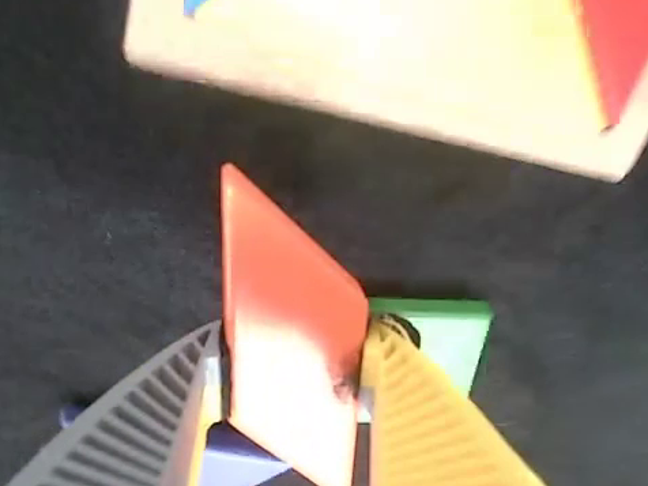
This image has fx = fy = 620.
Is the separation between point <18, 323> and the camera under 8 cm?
no
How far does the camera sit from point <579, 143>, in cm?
15.3
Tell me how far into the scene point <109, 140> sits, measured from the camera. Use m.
0.126
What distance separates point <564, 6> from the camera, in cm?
13.6
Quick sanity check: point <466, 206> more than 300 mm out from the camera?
no
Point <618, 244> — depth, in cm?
17.5
